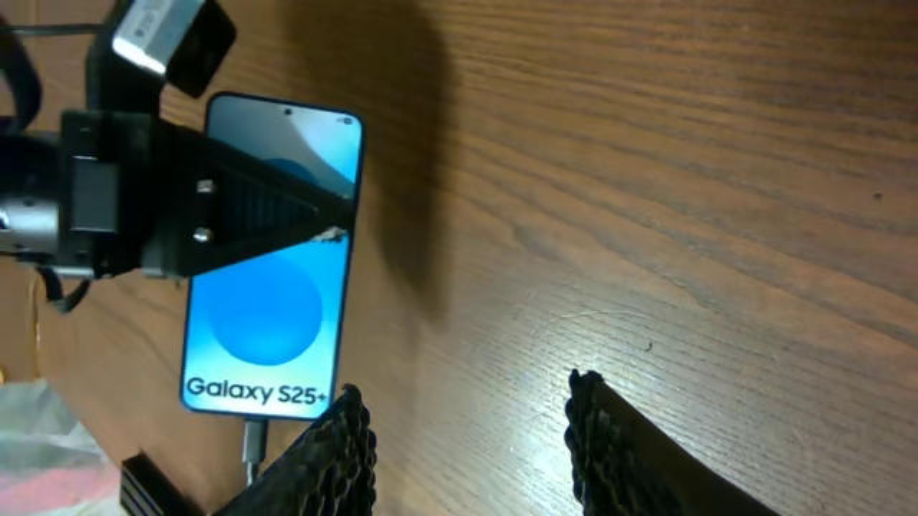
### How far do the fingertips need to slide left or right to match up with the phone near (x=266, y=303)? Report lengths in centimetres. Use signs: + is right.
-9.4

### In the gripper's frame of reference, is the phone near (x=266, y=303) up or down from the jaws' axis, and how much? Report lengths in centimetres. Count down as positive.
4.5

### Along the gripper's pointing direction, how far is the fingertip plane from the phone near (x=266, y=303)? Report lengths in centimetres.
12.7

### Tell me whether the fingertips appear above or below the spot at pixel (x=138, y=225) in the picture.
below

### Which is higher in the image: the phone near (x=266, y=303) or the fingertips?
the phone near (x=266, y=303)

